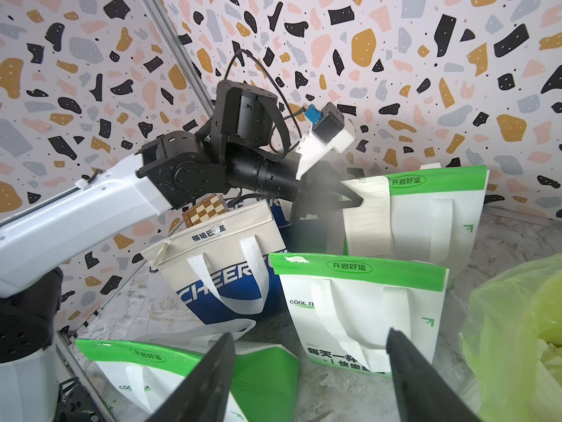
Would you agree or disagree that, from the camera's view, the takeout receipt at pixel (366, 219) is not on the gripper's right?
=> disagree
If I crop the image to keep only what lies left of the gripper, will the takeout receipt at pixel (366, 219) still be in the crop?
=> no
